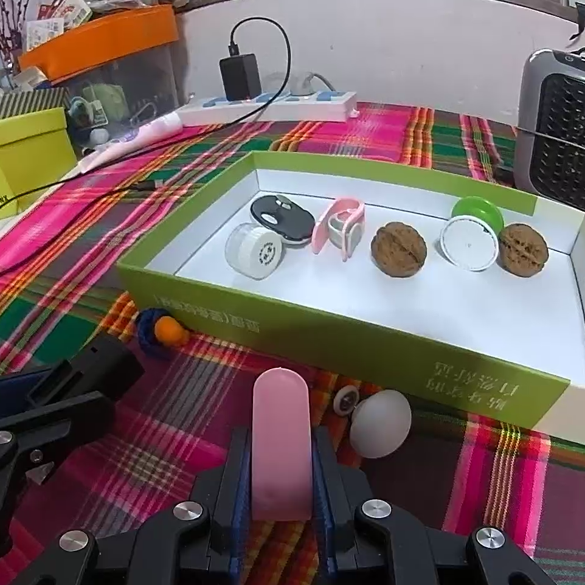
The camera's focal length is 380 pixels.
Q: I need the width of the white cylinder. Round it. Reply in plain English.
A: Looks like 3cm.
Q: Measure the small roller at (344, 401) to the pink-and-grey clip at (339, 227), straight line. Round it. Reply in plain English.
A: It's about 11cm.
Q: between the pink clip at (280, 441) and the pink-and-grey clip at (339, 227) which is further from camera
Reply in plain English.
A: The pink-and-grey clip is farther.
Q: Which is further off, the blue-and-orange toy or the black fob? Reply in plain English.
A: The black fob.
